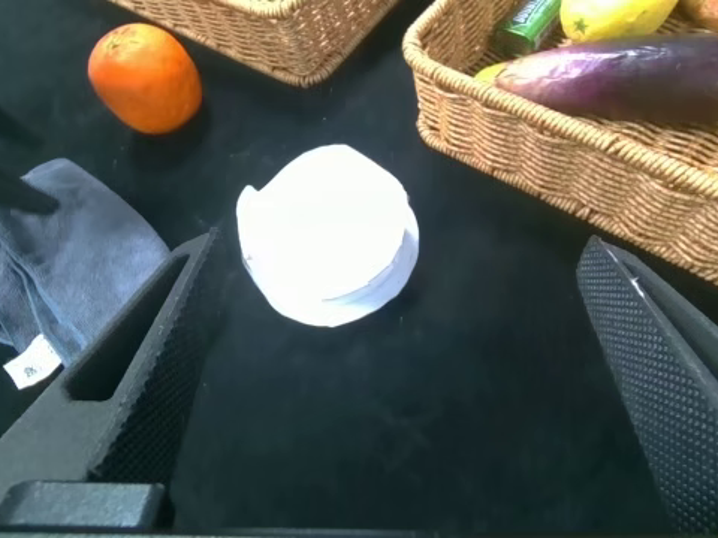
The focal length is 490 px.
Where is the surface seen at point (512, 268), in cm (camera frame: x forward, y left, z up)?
(27.3, -8.7, 0.0)

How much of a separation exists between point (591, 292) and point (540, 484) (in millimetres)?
146

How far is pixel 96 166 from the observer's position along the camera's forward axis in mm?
394

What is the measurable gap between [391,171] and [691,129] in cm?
17.8

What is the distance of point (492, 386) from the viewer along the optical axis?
0.25 metres

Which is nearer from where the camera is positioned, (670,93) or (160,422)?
(160,422)

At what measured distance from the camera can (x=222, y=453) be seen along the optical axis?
0.870ft

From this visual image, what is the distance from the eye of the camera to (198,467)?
0.870 ft

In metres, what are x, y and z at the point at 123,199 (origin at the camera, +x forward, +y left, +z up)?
(0.370, 0.179, 0.053)

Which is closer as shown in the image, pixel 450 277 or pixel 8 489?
pixel 8 489

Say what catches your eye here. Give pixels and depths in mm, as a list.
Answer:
- roll (325,232): 273 mm

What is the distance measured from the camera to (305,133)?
355mm

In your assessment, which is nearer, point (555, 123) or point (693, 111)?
point (555, 123)

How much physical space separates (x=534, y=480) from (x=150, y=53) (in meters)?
0.36

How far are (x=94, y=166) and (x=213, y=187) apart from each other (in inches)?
4.63

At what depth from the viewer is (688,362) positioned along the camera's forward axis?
8.0 centimetres

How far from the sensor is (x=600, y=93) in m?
0.27

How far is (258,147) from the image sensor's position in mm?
361
